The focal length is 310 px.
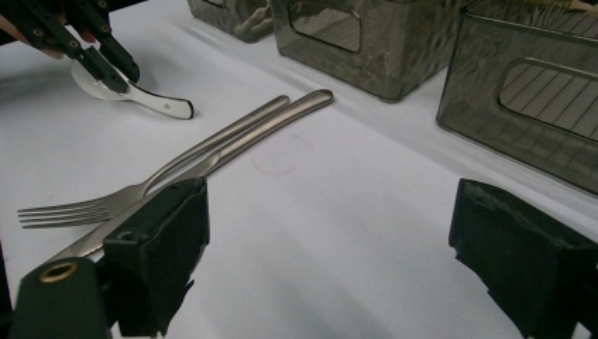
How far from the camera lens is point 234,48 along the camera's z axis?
13.52 inches

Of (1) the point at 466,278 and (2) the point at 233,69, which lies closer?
(1) the point at 466,278

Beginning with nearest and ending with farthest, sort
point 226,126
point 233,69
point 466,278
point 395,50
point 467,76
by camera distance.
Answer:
point 466,278 < point 467,76 < point 395,50 < point 226,126 < point 233,69

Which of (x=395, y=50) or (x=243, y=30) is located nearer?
(x=395, y=50)

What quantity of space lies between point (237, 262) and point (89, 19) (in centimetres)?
25.3

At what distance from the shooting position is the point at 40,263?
176mm

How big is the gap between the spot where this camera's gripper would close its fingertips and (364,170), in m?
0.089

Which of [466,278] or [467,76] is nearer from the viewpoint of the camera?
[466,278]

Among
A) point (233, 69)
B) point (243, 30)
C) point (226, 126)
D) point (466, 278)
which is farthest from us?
point (243, 30)

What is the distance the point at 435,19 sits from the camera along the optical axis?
0.216 m

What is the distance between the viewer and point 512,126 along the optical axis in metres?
0.173

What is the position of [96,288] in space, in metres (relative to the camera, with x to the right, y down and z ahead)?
(-0.035, 0.020, 0.052)

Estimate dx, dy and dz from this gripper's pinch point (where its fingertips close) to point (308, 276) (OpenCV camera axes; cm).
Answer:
(-0.4, 4.6, 3.9)

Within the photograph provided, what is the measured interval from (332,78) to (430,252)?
17.6 cm

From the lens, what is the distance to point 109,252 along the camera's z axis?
0.058 meters

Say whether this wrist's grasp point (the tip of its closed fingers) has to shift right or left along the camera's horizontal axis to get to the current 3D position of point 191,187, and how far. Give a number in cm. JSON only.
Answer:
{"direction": "left", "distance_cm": 3.8}

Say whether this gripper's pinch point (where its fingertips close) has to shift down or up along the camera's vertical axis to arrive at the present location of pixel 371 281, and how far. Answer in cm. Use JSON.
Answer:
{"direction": "down", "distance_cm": 4.7}

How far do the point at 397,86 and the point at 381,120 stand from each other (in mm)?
29

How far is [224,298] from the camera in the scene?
14.8cm

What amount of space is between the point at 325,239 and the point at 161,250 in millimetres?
111

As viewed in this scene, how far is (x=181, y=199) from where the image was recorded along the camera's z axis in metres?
0.076

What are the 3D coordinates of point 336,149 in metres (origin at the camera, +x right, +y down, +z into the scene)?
(0.026, -0.014, 0.212)

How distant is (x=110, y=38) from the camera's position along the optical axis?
27.5cm

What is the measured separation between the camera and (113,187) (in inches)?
8.33

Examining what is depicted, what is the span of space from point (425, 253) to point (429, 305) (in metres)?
0.026

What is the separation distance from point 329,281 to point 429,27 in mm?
186

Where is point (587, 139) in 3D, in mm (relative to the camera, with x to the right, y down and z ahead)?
(141, -15, 149)
